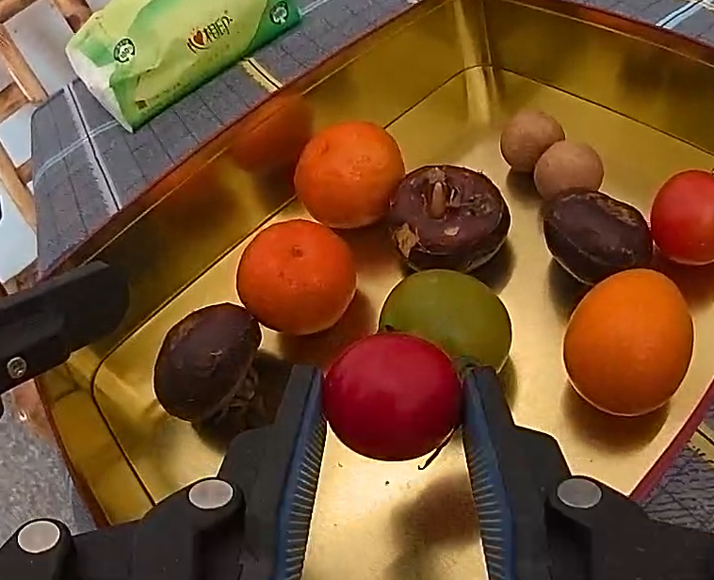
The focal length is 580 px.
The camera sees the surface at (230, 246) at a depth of 23.3 centimetres.
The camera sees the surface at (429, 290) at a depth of 15.6 centimetres.
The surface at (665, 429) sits 14.6 centimetres from the camera.
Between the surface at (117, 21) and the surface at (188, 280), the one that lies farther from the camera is the surface at (117, 21).
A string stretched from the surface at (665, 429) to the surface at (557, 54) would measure 16.0 centimetres.
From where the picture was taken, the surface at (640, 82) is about 19.8 centimetres away.
